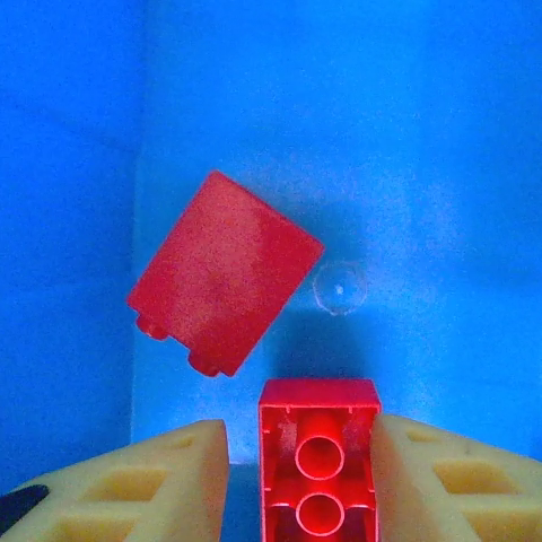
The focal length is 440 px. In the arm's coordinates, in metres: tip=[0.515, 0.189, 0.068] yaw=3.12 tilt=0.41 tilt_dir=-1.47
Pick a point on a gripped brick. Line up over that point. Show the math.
Gripped brick: pixel (318, 486)
Spot straight below the gripper: (303, 410)
Error right in the image ≈ 0.003 m
Error up in the image ≈ -0.017 m
Image right, in the arm's axes = (cos(yaw), sin(yaw)) = (cos(3.12), sin(3.12)) = (-1.000, 0.022)
Image up, in the arm's axes = (-sin(yaw), cos(yaw)) = (-0.022, -1.000)
Move = error right * image right + error up * image up = 0.003 * (-1.000, 0.022) + (-0.017) * (-0.022, -1.000) = (-0.003, 0.017) m
Goal = tip + move = (0.515, 0.189) + (-0.003, 0.017) = (0.512, 0.206) m
Distance to move = sqrt((-0.003)^2 + 0.017^2) = 0.017 m
Already lined up (within 0.02 m)? 0.017 < 0.02, so yes
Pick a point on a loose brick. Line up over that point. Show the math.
Loose brick: pixel (225, 271)
Spot straight below the gripper: (303, 410)
Error right in the image ≈ -0.018 m
Error up in the image ≈ 0.036 m
Image right, in the arm's axes = (cos(yaw), sin(yaw)) = (cos(3.12), sin(3.12)) = (-1.000, 0.022)
Image up, in the arm's axes = (-sin(yaw), cos(yaw)) = (-0.022, -1.000)
Move = error right * image right + error up * image up = -0.018 * (-1.000, 0.022) + 0.036 * (-0.022, -1.000) = (0.017, -0.036) m
Goal = tip + move = (0.515, 0.189) + (0.017, -0.036) = (0.532, 0.153) m
Distance to move = sqrt(0.017^2 + (-0.036)^2) = 0.040 m
Already lined up (within 0.02 m)? 0.040 >= 0.02, so no
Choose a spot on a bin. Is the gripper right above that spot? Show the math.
Bin: pixel (474, 169)
Spot straight below the gripper: (303, 410)
Error right in the image ≈ 0.051 m
Error up in the image ≈ 0.063 m
Image right, in the arm's axes = (cos(yaw), sin(yaw)) = (cos(3.12), sin(3.12)) = (-1.000, 0.022)
Image up, in the arm's axes = (-sin(yaw), cos(yaw)) = (-0.022, -1.000)
Move = error right * image right + error up * image up = 0.051 * (-1.000, 0.022) + 0.063 * (-0.022, -1.000) = (-0.052, -0.062) m
Goal = tip + move = (0.515, 0.189) + (-0.052, -0.062) = (0.463, 0.127) m
Distance to move = sqrt((-0.052)^2 + (-0.062)^2) = 0.081 m
Lined up (within 0.02 m)? 0.081 >= 0.02, so no
